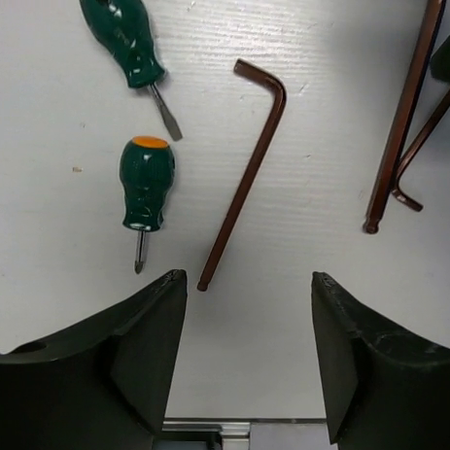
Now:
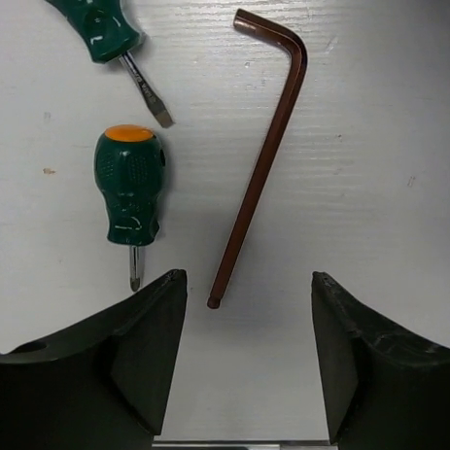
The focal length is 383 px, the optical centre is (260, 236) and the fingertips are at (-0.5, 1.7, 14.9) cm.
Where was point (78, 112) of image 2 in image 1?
[108, 124]
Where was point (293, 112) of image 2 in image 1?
[274, 136]
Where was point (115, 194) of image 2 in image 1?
[134, 187]
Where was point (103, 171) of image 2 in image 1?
[128, 168]
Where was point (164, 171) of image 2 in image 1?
[174, 173]
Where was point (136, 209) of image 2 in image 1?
[150, 200]
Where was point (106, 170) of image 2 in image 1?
[131, 168]
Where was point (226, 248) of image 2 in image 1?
[216, 240]
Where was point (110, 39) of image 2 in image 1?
[145, 72]
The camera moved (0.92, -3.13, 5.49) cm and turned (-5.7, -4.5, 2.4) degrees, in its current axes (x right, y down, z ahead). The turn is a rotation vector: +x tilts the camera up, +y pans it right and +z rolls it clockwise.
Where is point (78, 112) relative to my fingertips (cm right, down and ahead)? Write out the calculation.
Match in image 1: (108, 124)
Lens distortion: small
Without the rotation = (108, 124) rotated by (5.7, 4.5, -2.4) degrees = (132, 91)
Disparity in x = 132 - 78 = 54 px
Pixels from centre = 132 - 260 = -128 px
Depth = (focal length * move right - pixels from centre * move ahead) / disparity = (383 * 0.92 - (-128) * 5.49) / 54 = (352.36 - (-702.72)) / 54 = 1055.08 / 54 = 19.5 cm
Right of the camera: about -9.5 cm
Down from the camera: about -6.5 cm
From the fingertips = (right, down, depth) - fingertips = (-9.5, -6.5, 19.5) - (-0.5, 1.7, 14.9) = (-9.0, -8.2, 4.6) cm
Between the fingers? no
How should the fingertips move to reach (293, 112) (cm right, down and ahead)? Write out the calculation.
Match in image 1: (274, 136)
Lens distortion: small
Without the rotation = (274, 136) rotated by (5.7, 4.5, -2.4) degrees = (300, 92)
Disparity in y = 92 - 112 = -20 px
Pixels from centre = 92 - 236 = -144 px
Depth = (focal length * move down - pixels from centre * move ahead) / disparity = (383 * (-3.13) - (-144) * 5.49) / (-20) = (-1198.79 - (-790.56)) / (-20) = -408.23 / (-20) = 20.4 cm
Right of the camera = (x - centre x) * depth / focal length = (293 - 260) * 20.4 / 383 = 1.8 cm
Down from the camera = (y - centre y) * depth / focal length = (112 - 236) * 20.4 / 383 = -6.6 cm
From the fingertips = (right, down, depth) - fingertips = (1.8, -6.6, 20.4) - (-0.5, 1.7, 14.9) = (2.3, -8.3, 5.5) cm
Between the fingers? no
